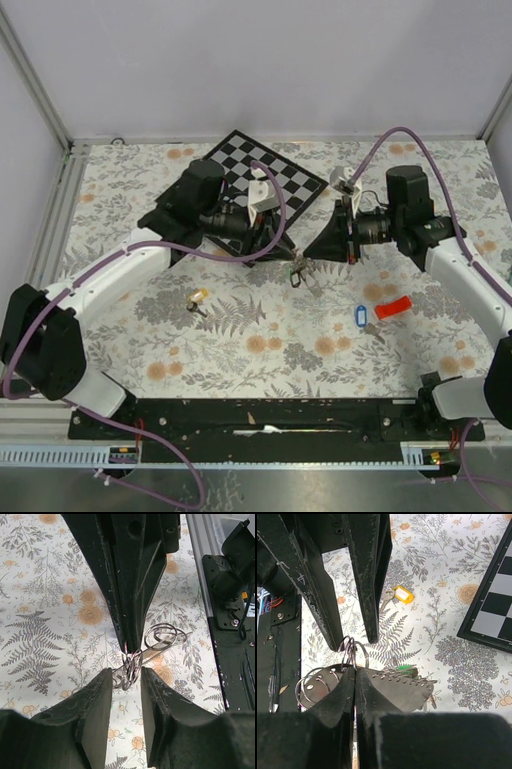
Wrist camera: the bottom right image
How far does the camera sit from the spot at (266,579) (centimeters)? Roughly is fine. Approximately 47 centimeters.
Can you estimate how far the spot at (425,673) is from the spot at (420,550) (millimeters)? Approximately 258 millimeters.
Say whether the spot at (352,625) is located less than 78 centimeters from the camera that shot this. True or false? True.
